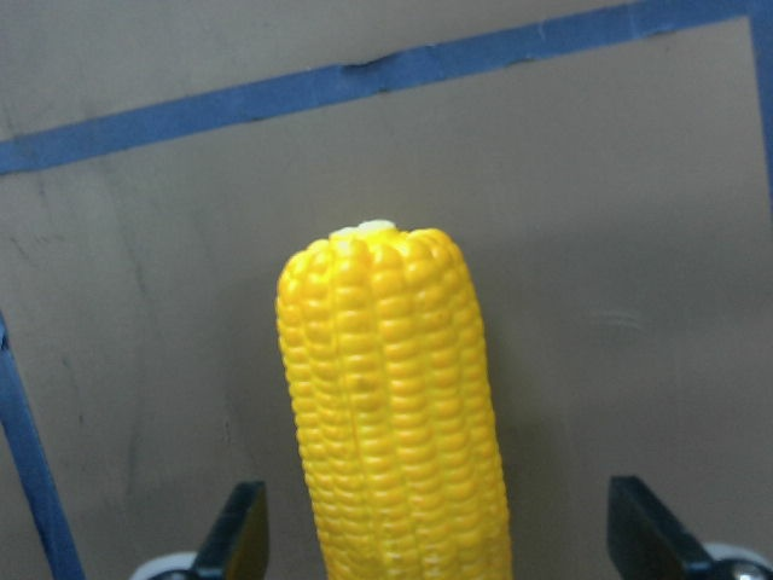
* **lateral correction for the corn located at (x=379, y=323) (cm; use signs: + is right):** -1.4
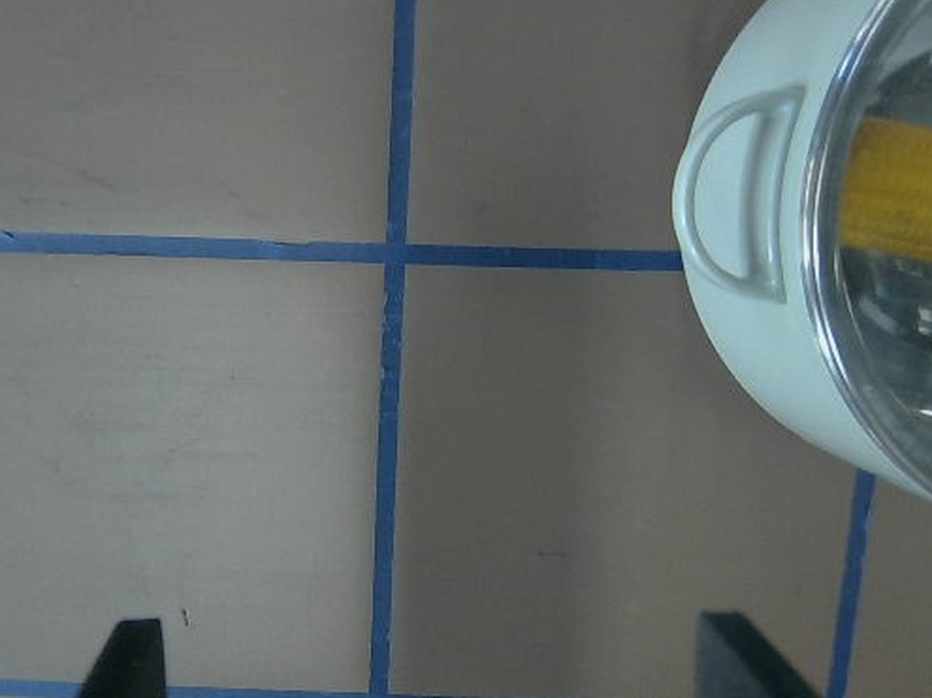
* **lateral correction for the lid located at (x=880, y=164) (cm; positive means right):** +18.3
